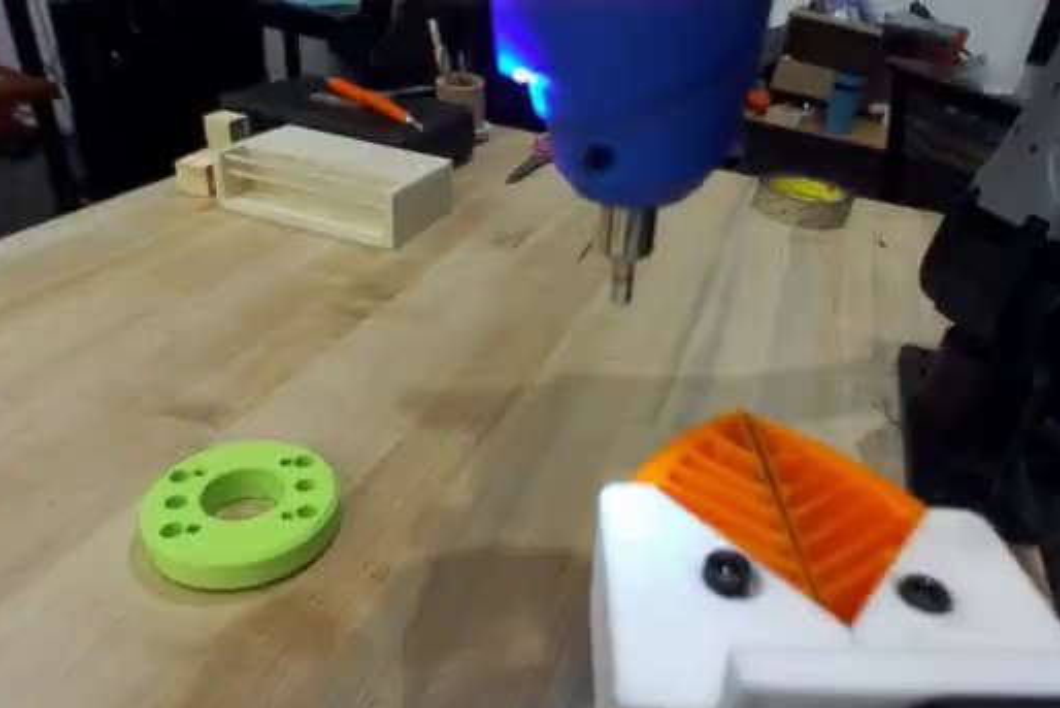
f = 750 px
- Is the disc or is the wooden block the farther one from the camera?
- Looks like the wooden block.
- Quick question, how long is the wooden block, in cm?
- Maybe 21.3 cm.
